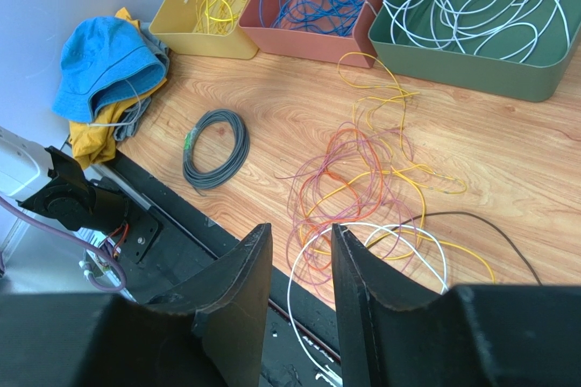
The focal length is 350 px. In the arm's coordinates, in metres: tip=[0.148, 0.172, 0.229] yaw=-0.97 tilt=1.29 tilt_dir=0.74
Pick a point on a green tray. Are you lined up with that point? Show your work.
Green tray: at (524, 81)
Going straight down, the gripper lands at: (405, 284)
Offset right in the picture ≈ 0.130 m
Offset up in the picture ≈ 0.162 m
Picture right, in the arm's axes = (cos(yaw), sin(yaw)) = (cos(-0.97), sin(-0.97)) = (0.565, -0.825)
Picture up, in the arm's axes = (-sin(yaw), cos(yaw)) = (0.825, 0.565)
Move = offset right × picture right + offset up × picture up = 0.130 × (0.565, -0.825) + 0.162 × (0.825, 0.565) = (0.207, -0.016) m
New position = tip + move = (0.148, 0.172) + (0.207, -0.016) = (0.355, 0.156) m
Length of the move = √(0.207² + (-0.016)²) = 0.208 m
Lined up (within 0.02 m)? 0.208 ≥ 0.02, so no
